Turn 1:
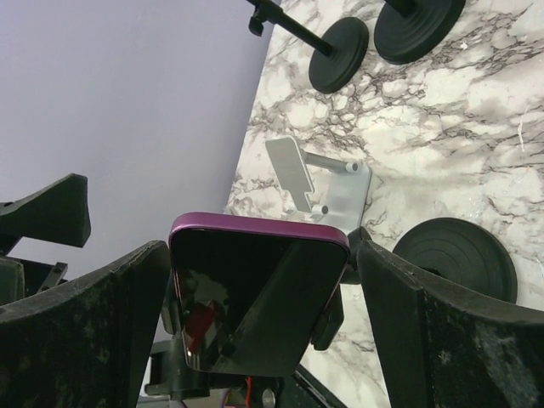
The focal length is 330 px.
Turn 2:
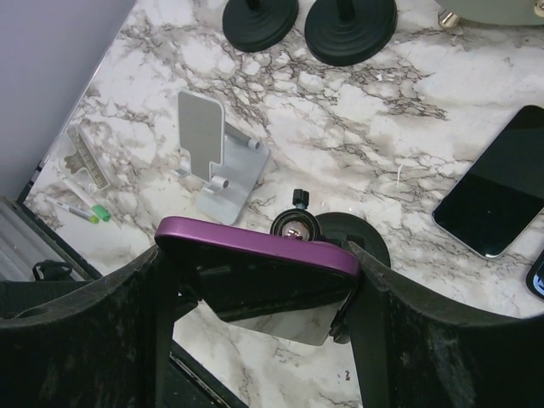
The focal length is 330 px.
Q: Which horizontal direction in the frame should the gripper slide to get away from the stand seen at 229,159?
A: right
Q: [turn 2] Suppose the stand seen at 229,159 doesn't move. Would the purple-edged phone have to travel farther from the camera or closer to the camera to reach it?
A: farther
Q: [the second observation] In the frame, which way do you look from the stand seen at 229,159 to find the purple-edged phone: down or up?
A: down
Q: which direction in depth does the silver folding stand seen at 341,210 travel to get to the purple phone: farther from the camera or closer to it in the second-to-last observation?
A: closer
